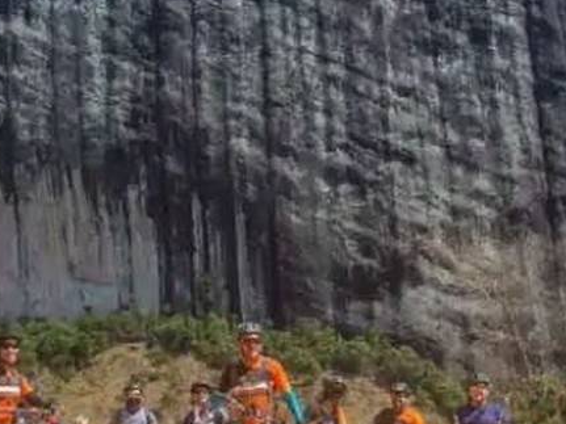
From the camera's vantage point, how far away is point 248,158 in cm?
5440

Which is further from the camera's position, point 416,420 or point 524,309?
point 524,309

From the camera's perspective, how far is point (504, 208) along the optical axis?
54.6 m

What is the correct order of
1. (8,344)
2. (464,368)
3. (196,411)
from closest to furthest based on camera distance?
(8,344) < (196,411) < (464,368)

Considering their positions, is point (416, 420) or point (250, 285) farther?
point (250, 285)

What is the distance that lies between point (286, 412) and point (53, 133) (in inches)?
1687

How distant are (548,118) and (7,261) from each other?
2066 cm

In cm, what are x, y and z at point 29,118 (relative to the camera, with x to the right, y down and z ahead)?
(-918, -339, 5526)

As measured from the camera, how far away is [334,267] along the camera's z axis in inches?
2099

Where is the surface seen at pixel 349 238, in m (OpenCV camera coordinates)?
(2.40, 0.94, 53.67)

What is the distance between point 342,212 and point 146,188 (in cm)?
709

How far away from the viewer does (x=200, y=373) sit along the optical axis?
4884cm

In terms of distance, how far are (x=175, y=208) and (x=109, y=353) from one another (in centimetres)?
646

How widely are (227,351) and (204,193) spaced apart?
6.96 m

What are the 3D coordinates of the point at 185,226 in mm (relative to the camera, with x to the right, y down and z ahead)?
(-3459, 515, 54081)

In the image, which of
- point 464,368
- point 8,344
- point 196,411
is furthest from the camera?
point 464,368

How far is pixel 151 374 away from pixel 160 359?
1167 mm

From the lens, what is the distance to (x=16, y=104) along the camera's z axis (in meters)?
55.5

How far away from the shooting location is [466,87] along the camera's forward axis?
56.0 meters

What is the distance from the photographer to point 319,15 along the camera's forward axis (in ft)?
185

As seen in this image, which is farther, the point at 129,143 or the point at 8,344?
the point at 129,143

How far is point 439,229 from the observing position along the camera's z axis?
177 ft

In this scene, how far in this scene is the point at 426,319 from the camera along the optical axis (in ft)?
173
